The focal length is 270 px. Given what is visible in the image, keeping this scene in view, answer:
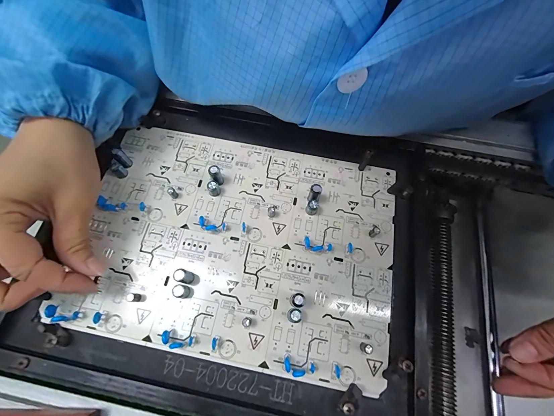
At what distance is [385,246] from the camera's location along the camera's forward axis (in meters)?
0.231

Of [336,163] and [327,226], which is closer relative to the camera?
[327,226]

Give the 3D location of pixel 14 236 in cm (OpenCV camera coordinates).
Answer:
(-15.7, 1.7, 15.9)

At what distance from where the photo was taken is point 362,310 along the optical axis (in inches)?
8.38

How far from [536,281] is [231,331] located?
370 mm

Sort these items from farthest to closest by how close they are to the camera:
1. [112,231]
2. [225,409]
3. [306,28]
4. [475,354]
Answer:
1. [475,354]
2. [112,231]
3. [225,409]
4. [306,28]

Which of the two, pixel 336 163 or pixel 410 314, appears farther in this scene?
pixel 336 163

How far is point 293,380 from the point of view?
19.4cm

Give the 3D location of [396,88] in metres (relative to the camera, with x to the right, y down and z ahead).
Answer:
(0.079, -0.079, 0.176)

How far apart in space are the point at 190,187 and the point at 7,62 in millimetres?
139

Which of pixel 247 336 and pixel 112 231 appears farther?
pixel 112 231

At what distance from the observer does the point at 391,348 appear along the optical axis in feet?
0.667

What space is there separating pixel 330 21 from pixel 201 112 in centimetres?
16.9

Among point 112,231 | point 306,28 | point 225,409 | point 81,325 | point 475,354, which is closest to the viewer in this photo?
point 306,28

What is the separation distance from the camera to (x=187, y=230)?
234 millimetres

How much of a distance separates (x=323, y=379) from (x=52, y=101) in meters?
0.271

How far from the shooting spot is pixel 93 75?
0.194 m

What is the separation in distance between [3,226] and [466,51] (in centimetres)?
28.9

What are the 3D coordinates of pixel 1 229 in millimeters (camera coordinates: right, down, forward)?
(-161, 12, 155)

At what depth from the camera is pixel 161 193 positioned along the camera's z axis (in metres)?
0.247

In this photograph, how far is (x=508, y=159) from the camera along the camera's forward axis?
0.269 meters

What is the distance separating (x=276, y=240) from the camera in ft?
0.762
